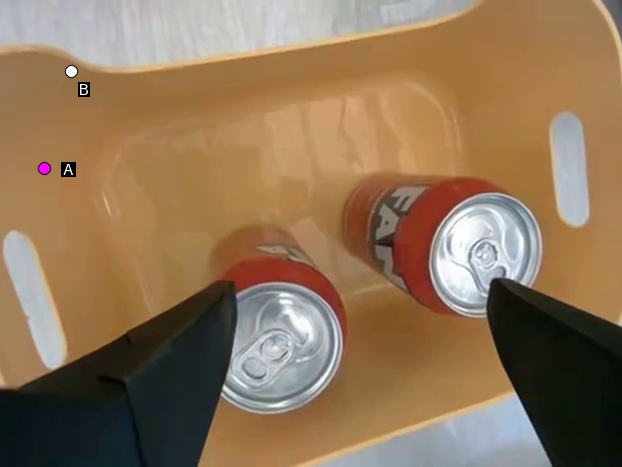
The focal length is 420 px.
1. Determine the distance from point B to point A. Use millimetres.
51
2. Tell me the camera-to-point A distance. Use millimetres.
197
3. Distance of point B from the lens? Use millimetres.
172
